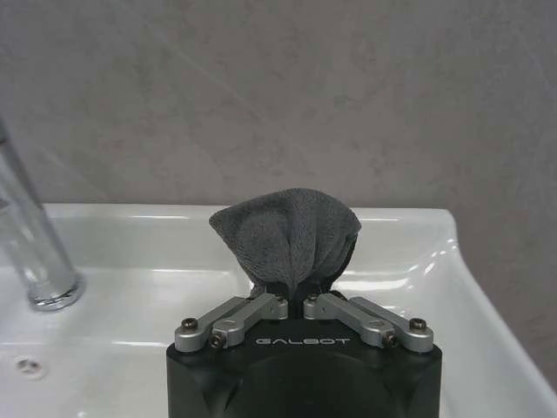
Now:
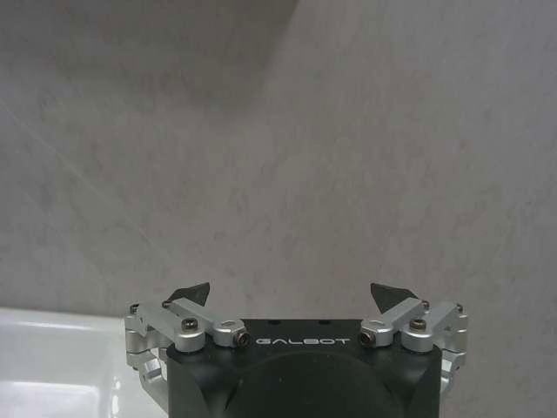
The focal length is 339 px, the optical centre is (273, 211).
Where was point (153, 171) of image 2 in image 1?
[255, 25]
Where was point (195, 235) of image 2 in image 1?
[311, 103]
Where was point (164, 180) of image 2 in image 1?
[269, 35]
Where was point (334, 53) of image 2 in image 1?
out of view
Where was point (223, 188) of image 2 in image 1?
[342, 35]
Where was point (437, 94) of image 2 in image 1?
out of view
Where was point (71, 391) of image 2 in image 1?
[208, 277]
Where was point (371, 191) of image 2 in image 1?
out of view
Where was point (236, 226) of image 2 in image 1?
[360, 86]
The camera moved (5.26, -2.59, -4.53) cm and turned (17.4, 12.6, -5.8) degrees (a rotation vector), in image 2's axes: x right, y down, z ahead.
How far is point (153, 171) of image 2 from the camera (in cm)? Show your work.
Same point in image 1: (255, 25)
Lens distortion: small
Corrected for the turn = (255, 25) rotated by (-17.4, -12.6, 5.8) degrees = (197, 135)
Shift in x = 197 - 153 = 44 px
Pixels from centre = 197 - 273 = -76 px
Depth = (focal length * move right - pixels from centre * move ahead) / shift = (339 * 5.26 - (-76) * (-4.53)) / 44 = (1783.14 - 344.28) / 44 = 1438.86 / 44 = 32.7 cm
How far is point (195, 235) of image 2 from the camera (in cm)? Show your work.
Same point in image 1: (311, 103)
Lens distortion: small
Corrected for the turn = (311, 103) rotated by (-17.4, -12.6, 5.8) degrees = (241, 210)
Shift in x = 241 - 195 = 46 px
Pixels from centre = 241 - 273 = -32 px
Depth = (focal length * move right - pixels from centre * move ahead) / shift = (339 * 5.26 - (-32) * (-4.53)) / 46 = (1783.14 - 144.96) / 46 = 1638.18 / 46 = 35.6 cm
